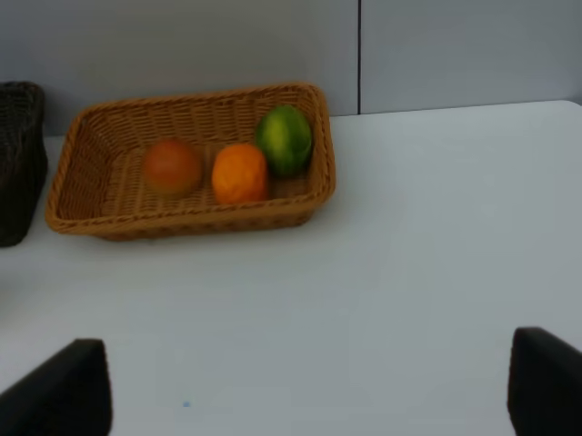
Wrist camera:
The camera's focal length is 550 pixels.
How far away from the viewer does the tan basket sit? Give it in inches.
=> 20.8 in.
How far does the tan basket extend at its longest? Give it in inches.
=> 11.6 in.
